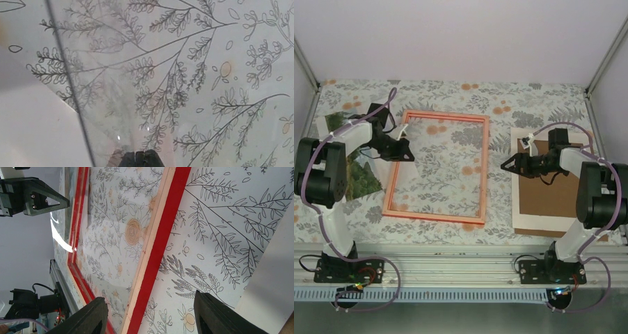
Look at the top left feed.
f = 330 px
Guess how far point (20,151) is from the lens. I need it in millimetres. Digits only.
124
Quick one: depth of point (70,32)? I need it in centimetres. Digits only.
12.6
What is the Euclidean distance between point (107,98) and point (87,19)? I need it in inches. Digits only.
1.4
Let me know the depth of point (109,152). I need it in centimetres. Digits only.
15.1
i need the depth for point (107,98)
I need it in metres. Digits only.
0.144
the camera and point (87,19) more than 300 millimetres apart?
No.
